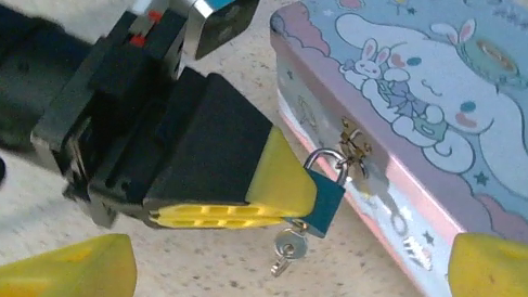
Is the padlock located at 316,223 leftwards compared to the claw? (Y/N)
N
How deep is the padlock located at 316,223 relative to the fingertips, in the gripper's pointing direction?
approx. 71 millimeters
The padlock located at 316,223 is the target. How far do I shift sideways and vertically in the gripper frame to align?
12 millimeters right, 57 millimeters down
